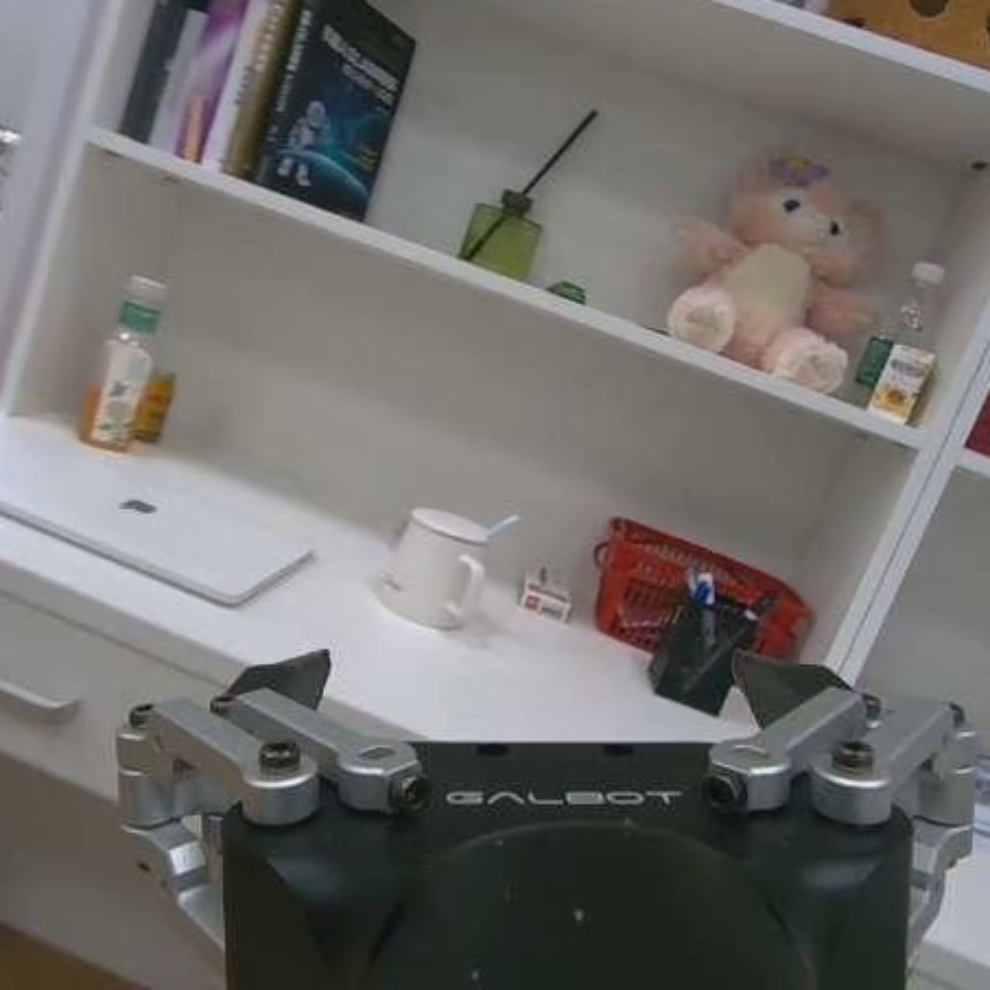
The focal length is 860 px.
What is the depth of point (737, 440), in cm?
109.4
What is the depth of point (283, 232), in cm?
107.4
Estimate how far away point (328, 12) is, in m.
0.933
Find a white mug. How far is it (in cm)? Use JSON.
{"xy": [435, 567], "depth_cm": 79.8}
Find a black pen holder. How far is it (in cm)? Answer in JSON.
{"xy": [700, 647], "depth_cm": 84.2}
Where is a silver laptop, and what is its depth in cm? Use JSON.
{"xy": [123, 525], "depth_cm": 74.4}
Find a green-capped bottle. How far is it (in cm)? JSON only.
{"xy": [127, 368], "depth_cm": 95.3}
